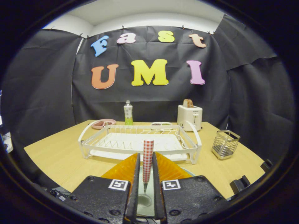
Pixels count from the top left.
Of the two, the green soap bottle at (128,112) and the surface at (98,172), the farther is the green soap bottle at (128,112).
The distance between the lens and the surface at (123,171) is 9 centimetres.
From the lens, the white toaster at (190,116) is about 56 centimetres away.
